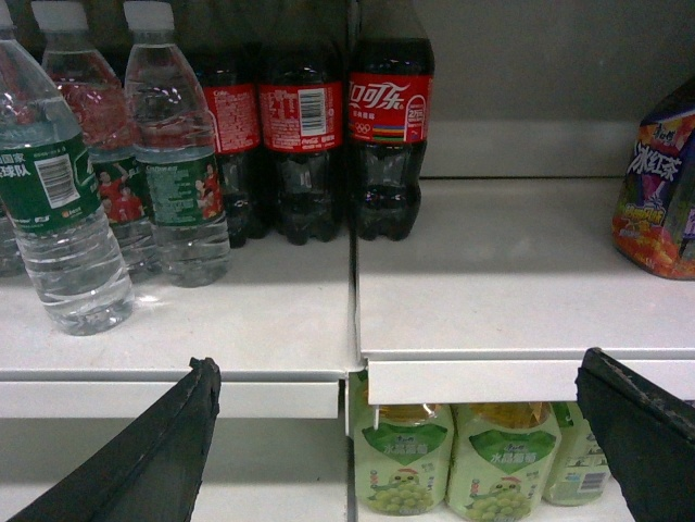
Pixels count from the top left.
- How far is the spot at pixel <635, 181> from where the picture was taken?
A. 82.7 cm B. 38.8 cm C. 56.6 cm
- B
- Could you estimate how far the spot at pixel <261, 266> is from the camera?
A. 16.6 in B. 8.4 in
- A
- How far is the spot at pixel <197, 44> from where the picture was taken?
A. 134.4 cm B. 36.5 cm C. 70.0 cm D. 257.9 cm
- B
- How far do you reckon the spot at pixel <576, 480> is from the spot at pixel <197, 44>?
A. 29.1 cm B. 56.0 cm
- B
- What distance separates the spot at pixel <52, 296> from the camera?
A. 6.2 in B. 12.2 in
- B
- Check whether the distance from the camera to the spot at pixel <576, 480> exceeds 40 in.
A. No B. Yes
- A
